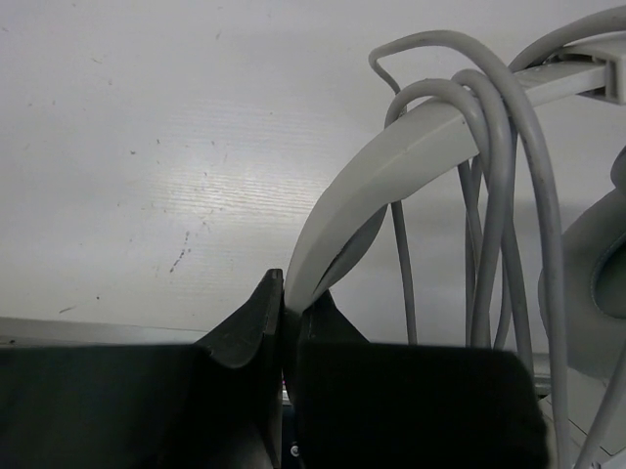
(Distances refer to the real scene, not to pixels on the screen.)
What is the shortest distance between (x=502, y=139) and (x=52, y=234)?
1.320 ft

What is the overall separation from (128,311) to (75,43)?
0.843ft

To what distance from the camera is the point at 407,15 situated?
342mm

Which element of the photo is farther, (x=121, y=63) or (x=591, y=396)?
(x=121, y=63)

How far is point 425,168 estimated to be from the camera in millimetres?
81

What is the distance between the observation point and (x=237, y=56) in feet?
1.149

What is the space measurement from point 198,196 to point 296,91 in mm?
132

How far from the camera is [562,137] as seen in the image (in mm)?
335

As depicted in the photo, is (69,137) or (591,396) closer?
(591,396)

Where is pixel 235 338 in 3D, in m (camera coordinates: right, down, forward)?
(-0.017, 0.021, 0.082)

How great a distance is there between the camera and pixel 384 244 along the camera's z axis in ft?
1.128

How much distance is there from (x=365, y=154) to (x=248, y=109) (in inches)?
11.30

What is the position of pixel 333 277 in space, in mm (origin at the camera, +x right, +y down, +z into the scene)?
(5, 10, 101)

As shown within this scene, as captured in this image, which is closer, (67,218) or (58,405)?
(58,405)

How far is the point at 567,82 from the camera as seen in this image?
7.6cm

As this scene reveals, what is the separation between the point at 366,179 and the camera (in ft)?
0.276

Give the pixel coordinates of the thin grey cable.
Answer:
(489, 225)

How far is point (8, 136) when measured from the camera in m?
0.361
